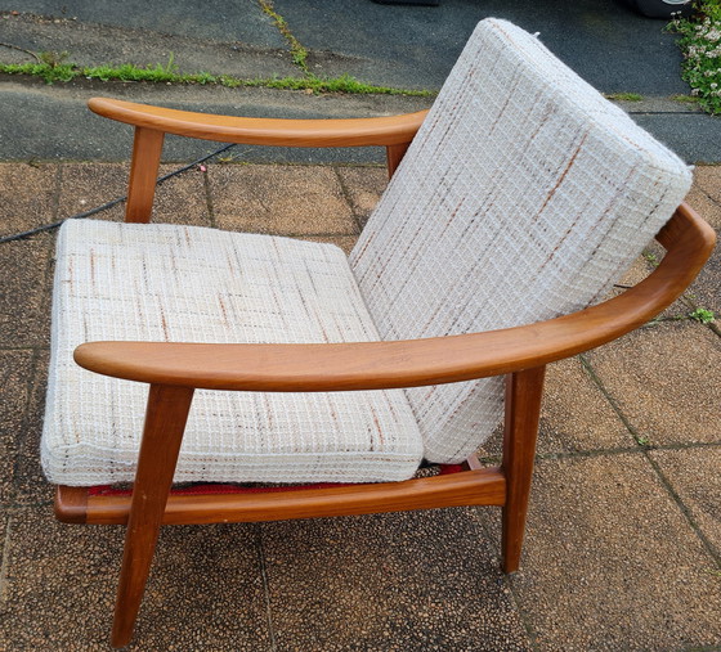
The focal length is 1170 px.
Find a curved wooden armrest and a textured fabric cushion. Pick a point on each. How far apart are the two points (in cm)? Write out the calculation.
Curved wooden armrest: pixel (410, 354), depth ≈ 140.9 cm
Textured fabric cushion: pixel (509, 216), depth ≈ 159.8 cm
Gap in the image plane ≈ 23.3 cm
Depth gap = 159.8 − 140.9 = 18.9 cm
Distance = √(gap in the image plane² + depth gap²) = √(23.3² + 18.9²) = 30.0 cm
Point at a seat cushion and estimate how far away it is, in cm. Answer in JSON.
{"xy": [214, 310], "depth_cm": 166.7}
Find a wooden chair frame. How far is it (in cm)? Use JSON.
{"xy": [339, 371], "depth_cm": 136.6}
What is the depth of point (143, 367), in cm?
130.5
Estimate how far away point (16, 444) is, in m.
1.806
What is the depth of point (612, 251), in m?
1.454
